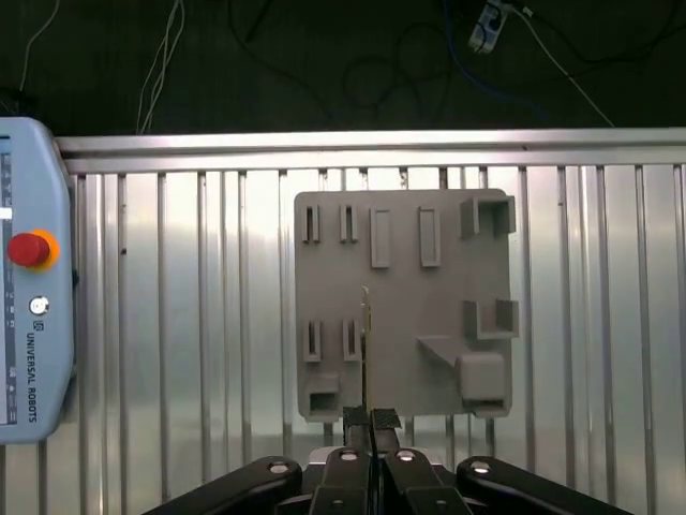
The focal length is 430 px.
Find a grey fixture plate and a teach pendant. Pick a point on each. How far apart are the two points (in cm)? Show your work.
Grey fixture plate: at (413, 306), depth ~ 41.0 cm
Teach pendant: at (32, 279), depth ~ 38.0 cm
Offset in the image plane ~ 34.9 cm
Depth offset = 41.0 - 38.0 = 3.0 cm
Distance = sqrt(offset in the image plane**2 + depth offset**2) = sqrt(34.9**2 + 3.0**2) = 35.0 cm
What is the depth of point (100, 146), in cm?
41.7
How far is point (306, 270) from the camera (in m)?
0.410
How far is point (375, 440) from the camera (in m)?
0.132
